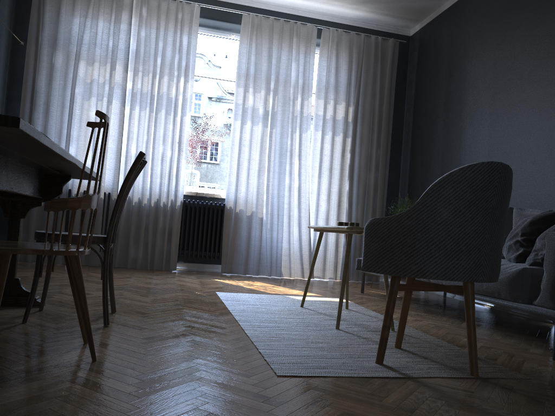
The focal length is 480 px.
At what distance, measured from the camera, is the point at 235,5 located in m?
5.27

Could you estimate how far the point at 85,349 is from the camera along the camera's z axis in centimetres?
177

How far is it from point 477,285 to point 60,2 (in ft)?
15.0

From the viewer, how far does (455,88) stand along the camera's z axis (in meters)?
4.74

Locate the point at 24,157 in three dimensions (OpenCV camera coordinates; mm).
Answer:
(-982, -224, 1862)

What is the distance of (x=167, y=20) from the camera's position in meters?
4.89

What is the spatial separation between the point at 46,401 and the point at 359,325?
177 centimetres

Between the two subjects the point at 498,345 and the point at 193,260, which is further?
the point at 193,260

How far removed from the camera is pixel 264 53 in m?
5.17

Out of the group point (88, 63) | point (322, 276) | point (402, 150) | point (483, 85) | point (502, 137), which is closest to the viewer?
point (502, 137)

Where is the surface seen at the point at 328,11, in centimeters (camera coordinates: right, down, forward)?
(58, -230, 541)

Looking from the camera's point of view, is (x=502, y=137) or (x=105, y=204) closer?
(x=502, y=137)

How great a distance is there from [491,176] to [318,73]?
3828 millimetres

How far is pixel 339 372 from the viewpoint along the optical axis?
1.71 meters

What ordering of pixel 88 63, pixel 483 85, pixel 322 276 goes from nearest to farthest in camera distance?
pixel 483 85
pixel 88 63
pixel 322 276

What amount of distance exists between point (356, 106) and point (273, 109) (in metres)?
0.95

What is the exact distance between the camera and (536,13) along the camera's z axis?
3.74 meters

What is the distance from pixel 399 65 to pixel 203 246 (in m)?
3.15

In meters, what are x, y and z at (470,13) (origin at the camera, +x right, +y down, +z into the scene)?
(1.85, -1.93, 4.60)

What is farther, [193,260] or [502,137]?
[193,260]

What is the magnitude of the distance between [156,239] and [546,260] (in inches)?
140

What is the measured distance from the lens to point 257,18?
16.9 ft

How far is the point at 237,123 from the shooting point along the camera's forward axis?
16.6 feet
